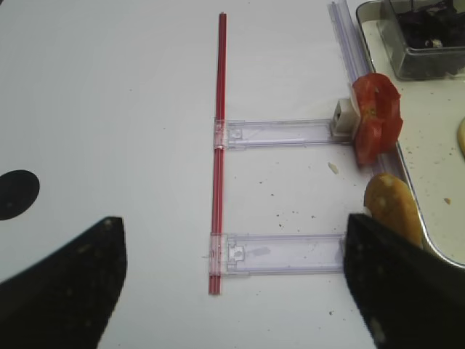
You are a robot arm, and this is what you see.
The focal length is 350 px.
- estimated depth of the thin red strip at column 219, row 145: 40.3 cm
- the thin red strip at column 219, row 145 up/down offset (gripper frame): Down: 6.4 cm
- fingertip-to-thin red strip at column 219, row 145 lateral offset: Left: 1.3 cm
